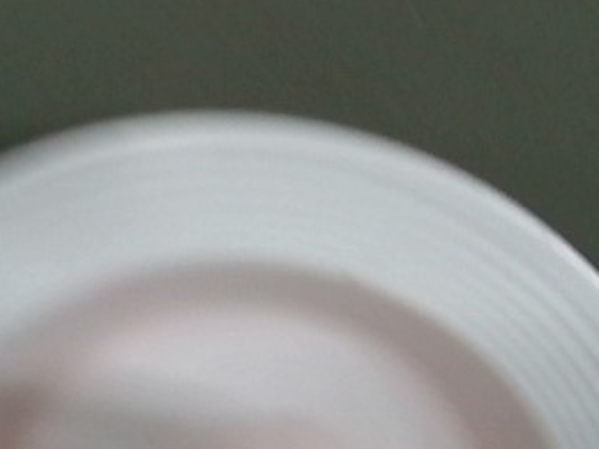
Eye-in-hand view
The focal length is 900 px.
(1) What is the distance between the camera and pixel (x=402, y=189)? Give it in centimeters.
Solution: 18.8
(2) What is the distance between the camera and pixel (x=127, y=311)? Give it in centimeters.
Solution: 20.8
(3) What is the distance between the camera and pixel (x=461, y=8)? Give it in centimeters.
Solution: 20.7
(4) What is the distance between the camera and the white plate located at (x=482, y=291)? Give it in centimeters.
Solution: 19.3
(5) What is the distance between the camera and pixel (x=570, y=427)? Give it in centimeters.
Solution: 20.1
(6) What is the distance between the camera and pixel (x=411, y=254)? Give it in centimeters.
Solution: 19.3
